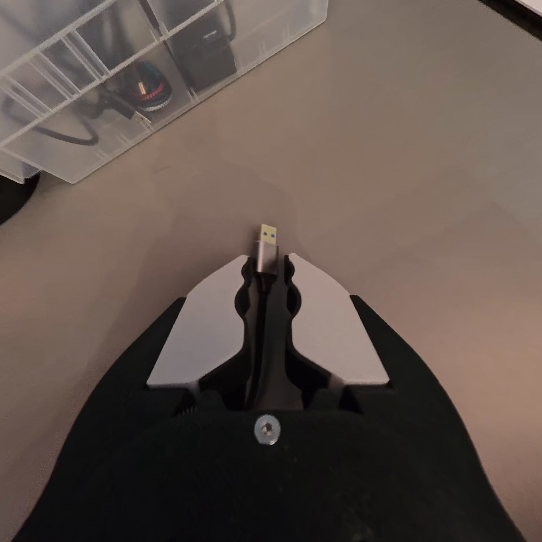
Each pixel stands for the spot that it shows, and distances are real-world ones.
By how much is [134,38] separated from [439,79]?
20.8 cm

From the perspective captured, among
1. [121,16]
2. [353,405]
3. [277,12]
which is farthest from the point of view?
[277,12]

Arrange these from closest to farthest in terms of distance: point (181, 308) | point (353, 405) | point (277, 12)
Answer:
point (353, 405) < point (181, 308) < point (277, 12)

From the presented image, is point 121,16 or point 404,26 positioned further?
point 404,26

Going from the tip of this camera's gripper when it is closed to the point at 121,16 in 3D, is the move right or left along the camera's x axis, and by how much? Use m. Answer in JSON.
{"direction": "left", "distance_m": 0.085}

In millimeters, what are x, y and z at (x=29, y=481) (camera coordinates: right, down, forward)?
(-155, 135, 146)

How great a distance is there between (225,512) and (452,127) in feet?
0.726

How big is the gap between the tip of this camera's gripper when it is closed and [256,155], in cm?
9.0

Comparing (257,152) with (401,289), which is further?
(257,152)

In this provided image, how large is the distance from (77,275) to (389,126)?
26.0cm

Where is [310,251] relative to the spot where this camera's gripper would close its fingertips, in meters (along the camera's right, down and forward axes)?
(0.027, -0.006, 0.005)

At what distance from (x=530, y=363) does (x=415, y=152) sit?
13.7cm

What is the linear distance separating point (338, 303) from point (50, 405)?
20.6cm

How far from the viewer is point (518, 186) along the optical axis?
0.137m

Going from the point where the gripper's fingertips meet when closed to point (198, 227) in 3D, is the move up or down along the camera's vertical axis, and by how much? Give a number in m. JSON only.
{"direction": "up", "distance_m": 0.025}

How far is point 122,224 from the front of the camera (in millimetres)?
184

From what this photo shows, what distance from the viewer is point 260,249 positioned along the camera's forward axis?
144 mm

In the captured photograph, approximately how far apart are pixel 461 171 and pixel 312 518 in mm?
188

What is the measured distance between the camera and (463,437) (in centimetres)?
5.2

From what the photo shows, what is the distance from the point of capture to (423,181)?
0.148m

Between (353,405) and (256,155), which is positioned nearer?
(353,405)

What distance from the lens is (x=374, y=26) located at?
18.6 cm

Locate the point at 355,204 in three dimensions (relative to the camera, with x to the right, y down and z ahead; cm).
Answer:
(5.7, -4.4, 15.3)

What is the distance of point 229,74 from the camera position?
19.3 cm

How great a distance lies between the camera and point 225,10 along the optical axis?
0.507 ft

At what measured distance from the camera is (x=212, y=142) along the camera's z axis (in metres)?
0.188

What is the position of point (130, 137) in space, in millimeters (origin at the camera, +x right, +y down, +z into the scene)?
(-120, -114, 195)
